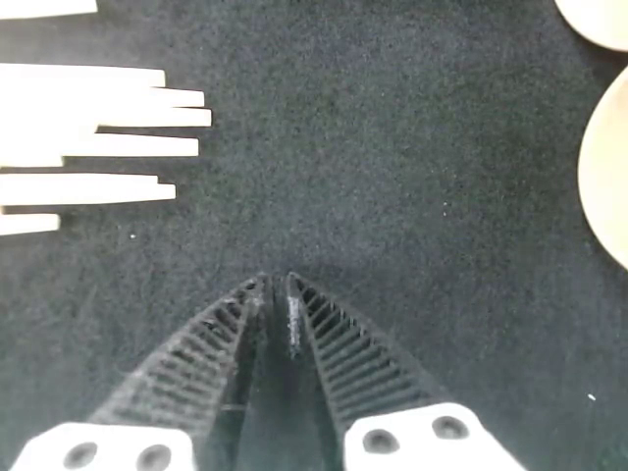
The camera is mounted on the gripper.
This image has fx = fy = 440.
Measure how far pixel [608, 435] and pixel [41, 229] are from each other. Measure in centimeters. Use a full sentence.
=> The vector from pixel [608, 435] to pixel [41, 229] has a length of 19.4 cm.
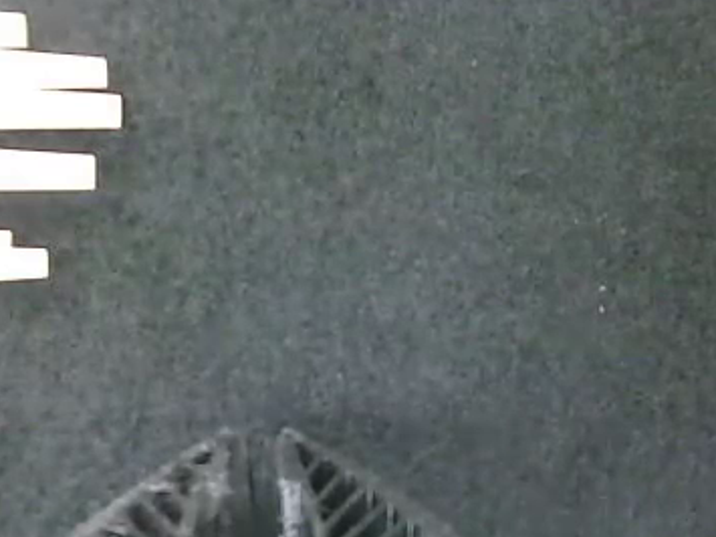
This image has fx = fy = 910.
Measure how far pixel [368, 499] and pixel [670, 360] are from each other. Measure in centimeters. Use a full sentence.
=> The vector from pixel [368, 499] to pixel [670, 360] has a length of 6.8 cm.
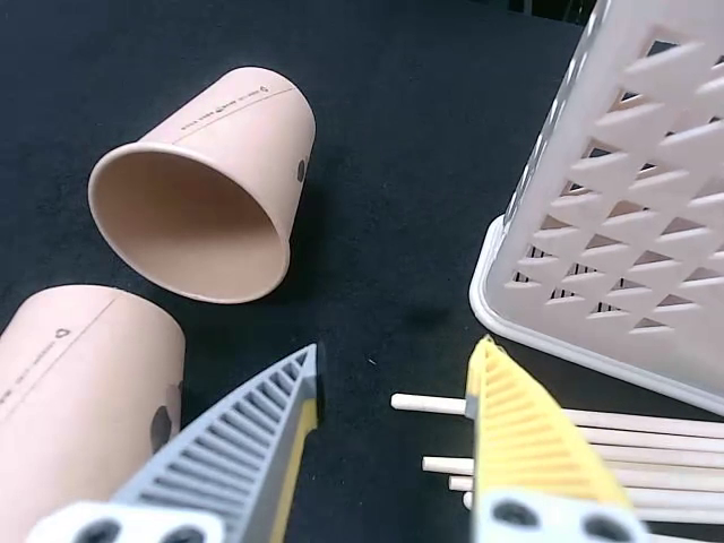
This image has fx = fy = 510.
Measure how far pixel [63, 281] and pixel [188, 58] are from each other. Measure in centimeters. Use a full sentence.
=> The vector from pixel [63, 281] to pixel [188, 58] has a length of 16.5 cm.
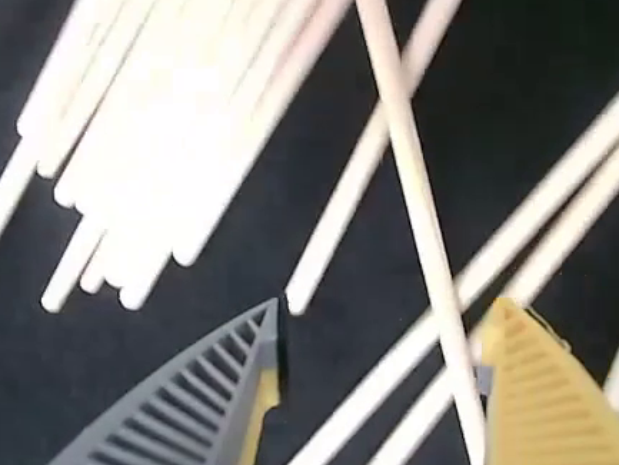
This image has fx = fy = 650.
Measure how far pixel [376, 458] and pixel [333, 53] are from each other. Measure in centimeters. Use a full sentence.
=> The vector from pixel [376, 458] to pixel [333, 53] has a length of 9.9 cm.
